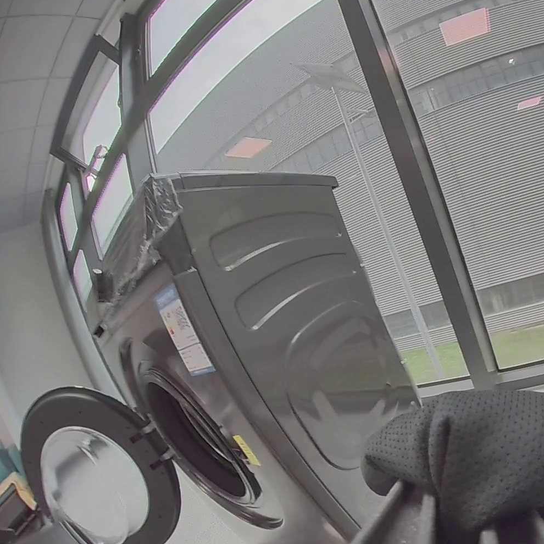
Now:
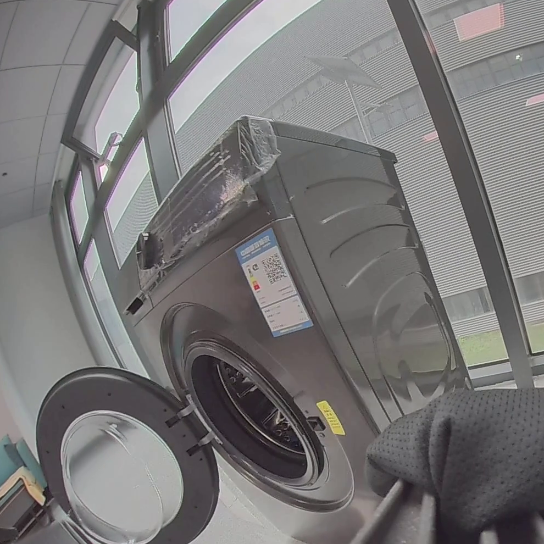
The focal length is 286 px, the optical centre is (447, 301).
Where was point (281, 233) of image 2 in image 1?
[182, 287]
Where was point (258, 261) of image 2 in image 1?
[169, 310]
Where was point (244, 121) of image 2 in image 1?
[149, 182]
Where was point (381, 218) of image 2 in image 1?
[311, 250]
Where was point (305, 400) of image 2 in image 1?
[225, 432]
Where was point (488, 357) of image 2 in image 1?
[454, 373]
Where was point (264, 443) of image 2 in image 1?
[217, 459]
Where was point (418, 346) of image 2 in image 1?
[347, 373]
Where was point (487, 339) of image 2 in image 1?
[452, 355]
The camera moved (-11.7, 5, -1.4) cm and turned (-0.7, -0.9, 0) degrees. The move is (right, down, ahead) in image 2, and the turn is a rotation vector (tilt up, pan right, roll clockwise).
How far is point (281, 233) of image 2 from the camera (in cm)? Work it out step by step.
In image 1: (182, 287)
Lens distortion: too large to triangulate
Estimated depth: about 25.6 cm
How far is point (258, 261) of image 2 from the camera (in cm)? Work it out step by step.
In image 1: (169, 310)
Lens distortion: too large to triangulate
Estimated depth: about 26.9 cm
